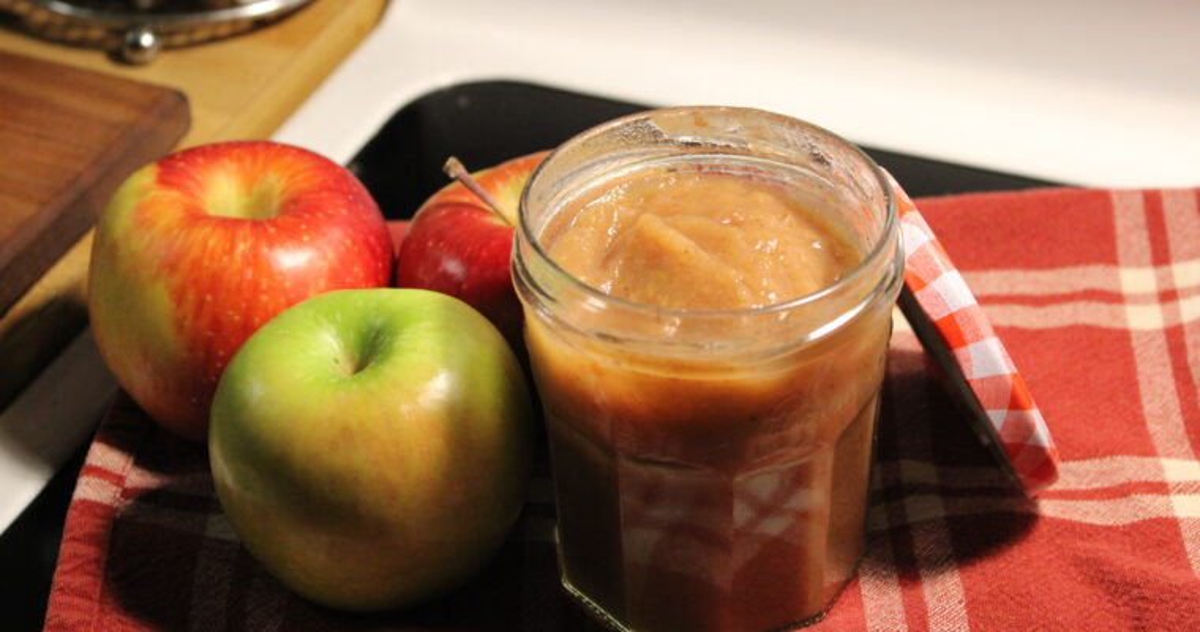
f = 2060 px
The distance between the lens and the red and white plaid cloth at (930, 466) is 0.498 meters.
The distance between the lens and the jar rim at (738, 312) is 0.400 meters.
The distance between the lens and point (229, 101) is 0.637 meters.
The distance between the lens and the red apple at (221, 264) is 0.485 meters.
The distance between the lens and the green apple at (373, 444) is 0.435 meters.
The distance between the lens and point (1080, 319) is 0.534 meters.
